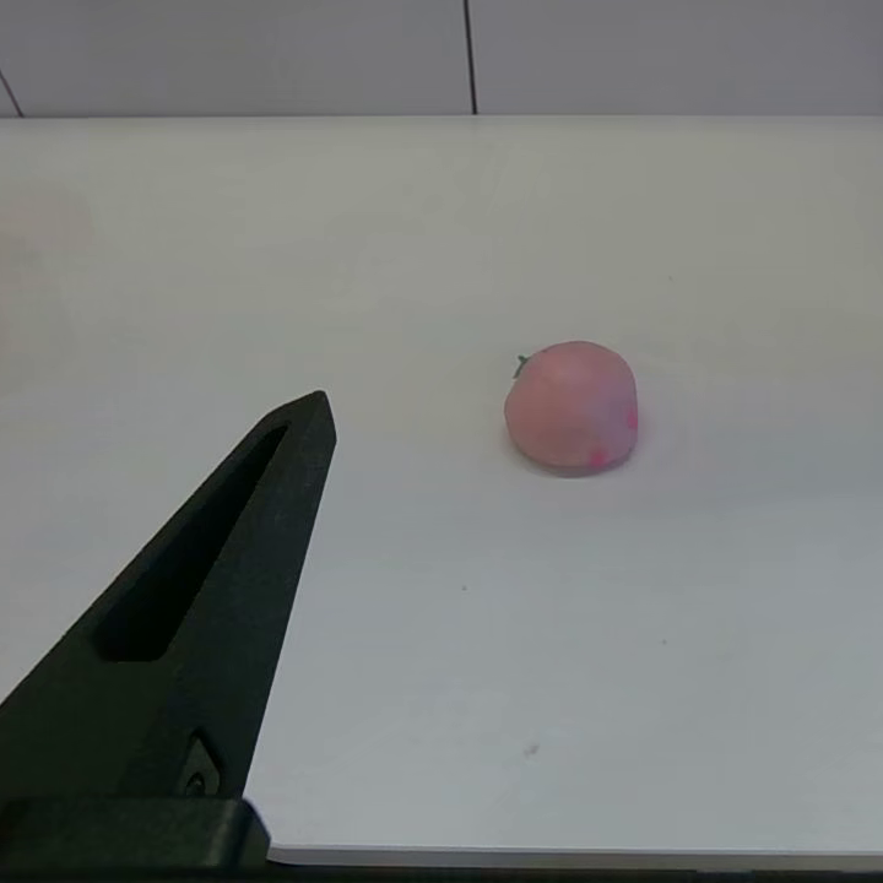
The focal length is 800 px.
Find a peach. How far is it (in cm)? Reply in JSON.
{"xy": [572, 406], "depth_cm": 34.0}
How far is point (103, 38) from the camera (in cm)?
63.7
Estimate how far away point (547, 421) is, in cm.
34.5
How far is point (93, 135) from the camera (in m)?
0.665
